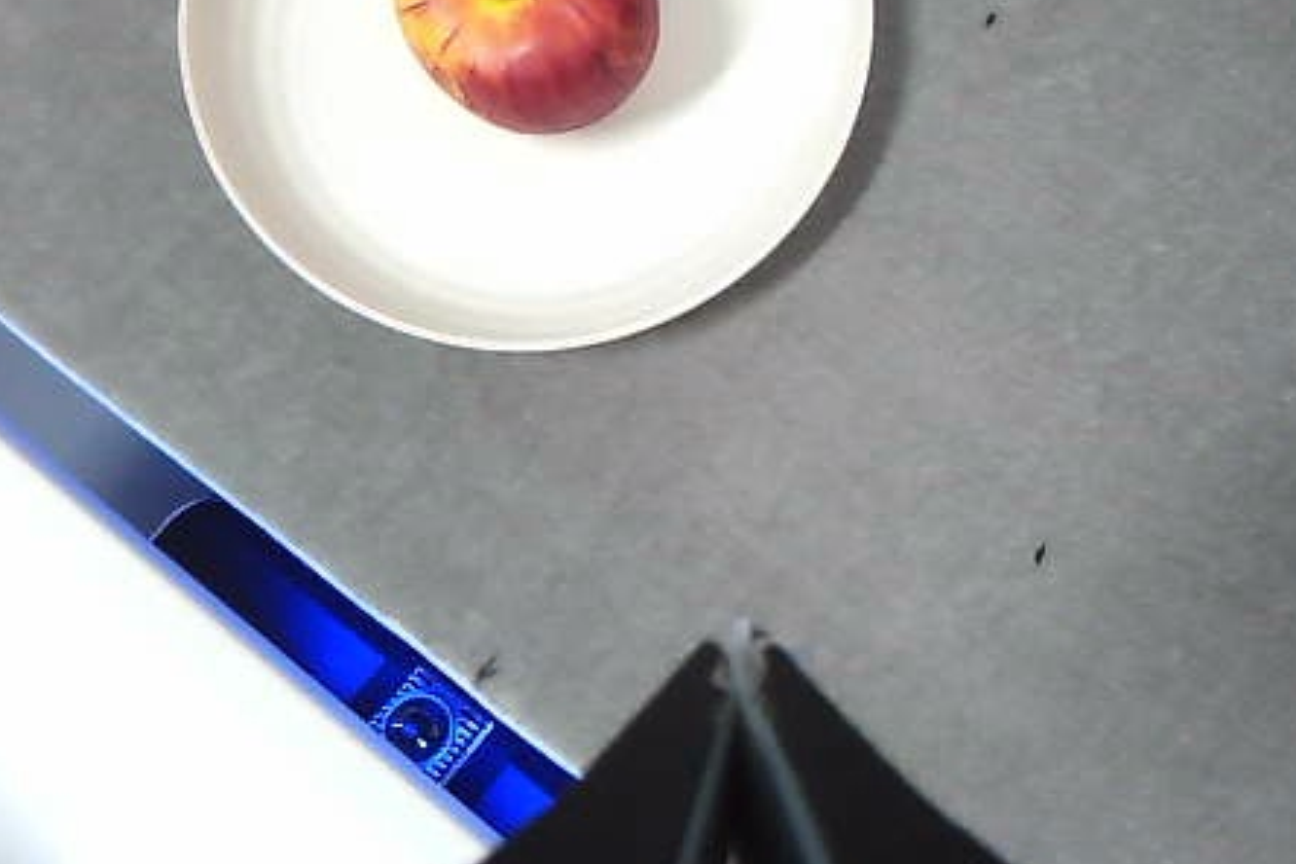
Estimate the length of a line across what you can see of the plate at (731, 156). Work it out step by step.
Physical span ~ 19.9 cm
Opposite edges: (179, 36), (871, 36)
Span in pixels = 871 - 179 = 692 px
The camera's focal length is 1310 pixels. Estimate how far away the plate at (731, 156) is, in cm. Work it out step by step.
Depth = focal length * physical span / span in pixels = 1310 * 19.9 / 692 = 37.7 cm
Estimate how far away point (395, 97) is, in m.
0.395
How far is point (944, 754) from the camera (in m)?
0.372
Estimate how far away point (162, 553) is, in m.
0.377
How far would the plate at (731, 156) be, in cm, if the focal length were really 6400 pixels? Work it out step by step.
Depth = focal length * physical span / span in pixels = 6400 * 19.9 / 692 = 184.0 cm
